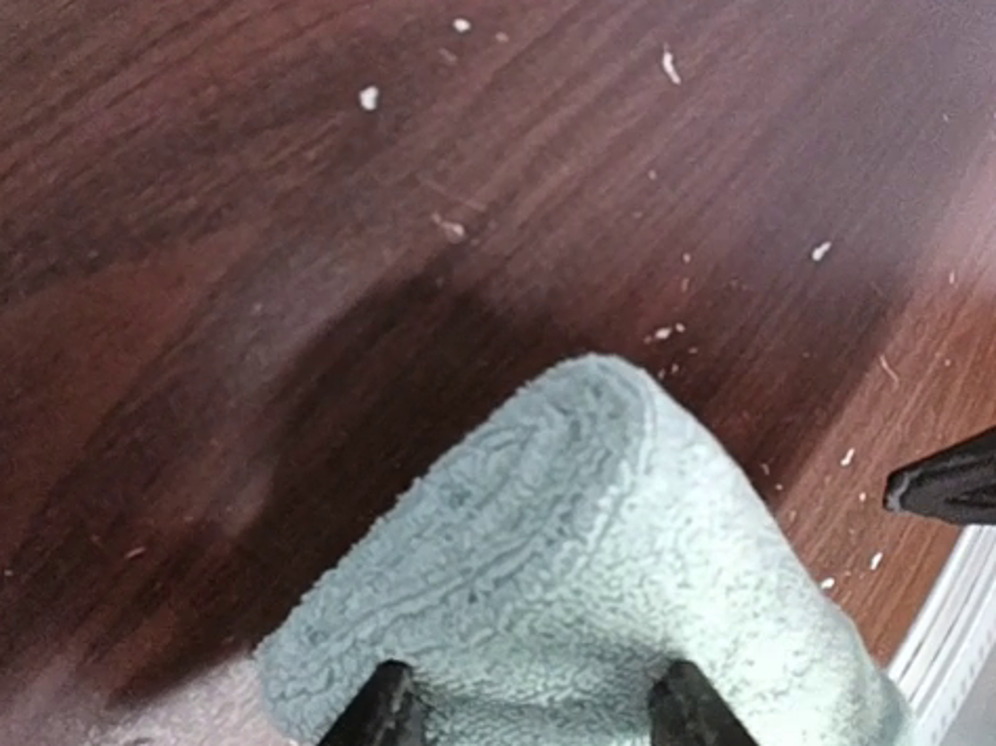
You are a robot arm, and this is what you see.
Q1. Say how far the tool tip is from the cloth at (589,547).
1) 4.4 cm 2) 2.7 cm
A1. 2

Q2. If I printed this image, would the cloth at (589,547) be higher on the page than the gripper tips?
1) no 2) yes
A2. 2

